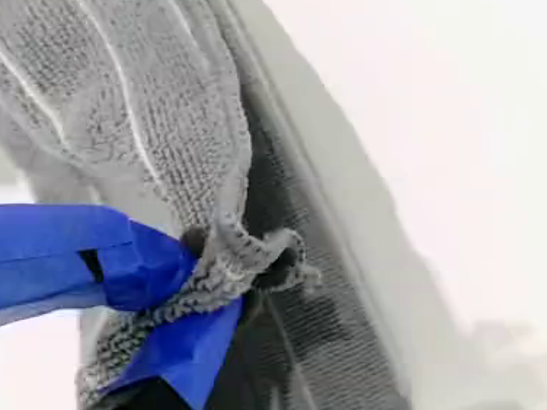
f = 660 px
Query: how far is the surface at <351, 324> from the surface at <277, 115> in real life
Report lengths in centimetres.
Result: about 5.7 cm
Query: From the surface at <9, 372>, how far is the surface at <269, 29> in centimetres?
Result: about 16.8 cm
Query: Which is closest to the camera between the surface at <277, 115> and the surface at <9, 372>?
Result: the surface at <277, 115>
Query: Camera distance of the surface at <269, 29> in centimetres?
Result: about 17.5 cm
